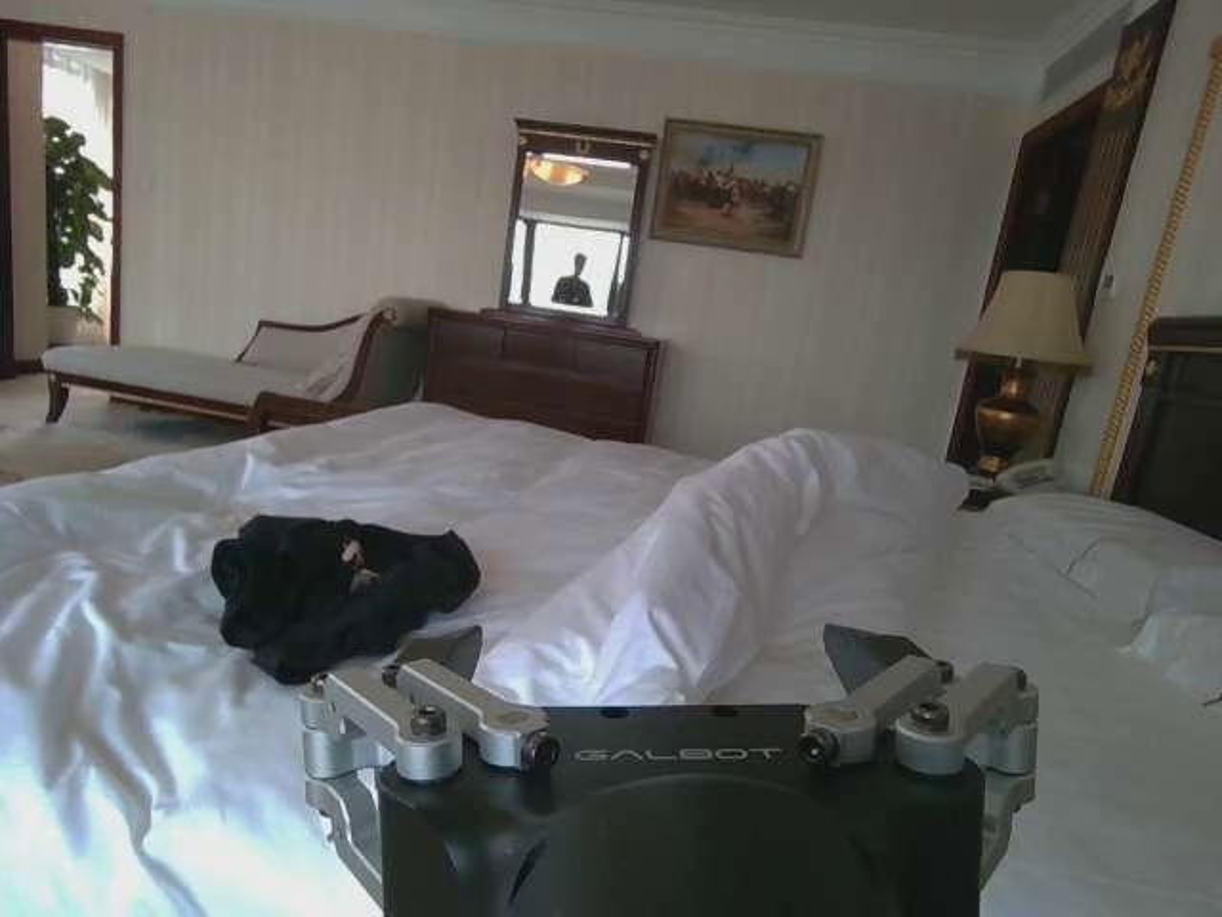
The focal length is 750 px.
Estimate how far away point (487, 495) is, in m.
1.368
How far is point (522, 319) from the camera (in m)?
3.593
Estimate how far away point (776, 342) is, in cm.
388.8
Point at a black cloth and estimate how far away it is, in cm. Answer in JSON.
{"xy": [319, 593], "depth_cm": 83.5}
